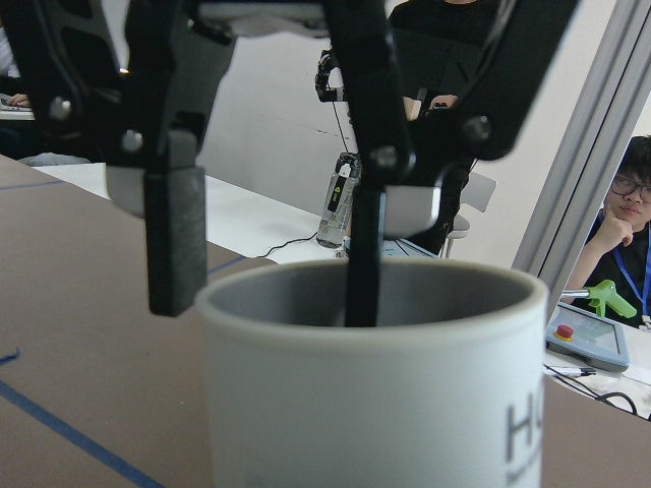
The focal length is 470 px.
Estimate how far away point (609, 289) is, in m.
1.056
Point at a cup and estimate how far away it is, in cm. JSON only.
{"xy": [423, 399], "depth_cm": 8.8}
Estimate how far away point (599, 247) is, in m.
1.250
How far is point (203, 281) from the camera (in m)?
0.139
